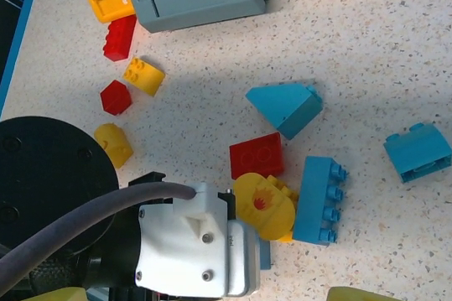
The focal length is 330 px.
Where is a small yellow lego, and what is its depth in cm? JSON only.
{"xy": [144, 76], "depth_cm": 40.1}
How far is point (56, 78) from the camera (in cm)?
56.9
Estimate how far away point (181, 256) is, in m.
0.18
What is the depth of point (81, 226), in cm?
10.0
